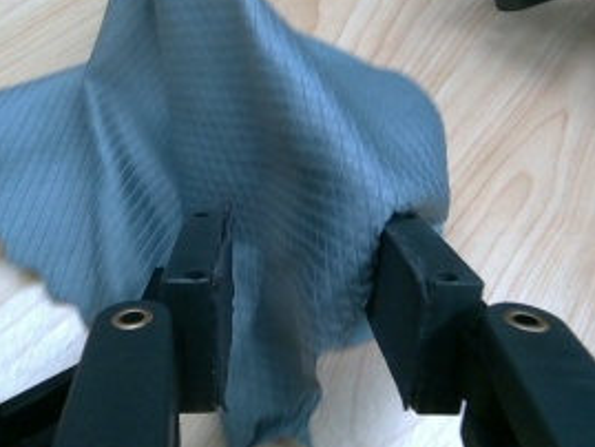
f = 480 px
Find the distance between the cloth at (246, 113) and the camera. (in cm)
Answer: I'd say 10.6 centimeters.
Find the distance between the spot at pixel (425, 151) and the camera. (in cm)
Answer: I'd say 10.9 centimeters.
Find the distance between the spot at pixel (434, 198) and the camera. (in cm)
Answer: I'd say 10.5 centimeters.
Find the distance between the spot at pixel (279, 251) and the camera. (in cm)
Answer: I'd say 10.7 centimeters.
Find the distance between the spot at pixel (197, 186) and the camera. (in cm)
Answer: I'd say 12.9 centimeters.
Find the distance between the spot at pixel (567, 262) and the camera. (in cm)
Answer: I'd say 17.5 centimeters.
